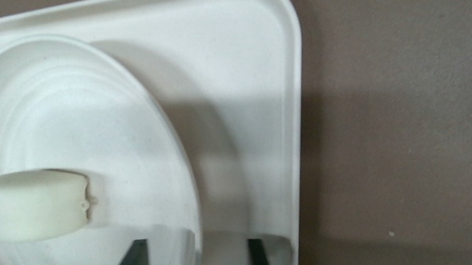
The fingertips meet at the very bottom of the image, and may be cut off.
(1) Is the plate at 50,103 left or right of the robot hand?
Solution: left
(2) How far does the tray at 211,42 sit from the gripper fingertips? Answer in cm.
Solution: 11.0
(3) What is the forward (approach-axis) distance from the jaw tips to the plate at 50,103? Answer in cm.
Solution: 4.1
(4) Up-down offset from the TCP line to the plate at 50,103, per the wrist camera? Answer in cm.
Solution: 7.9 up
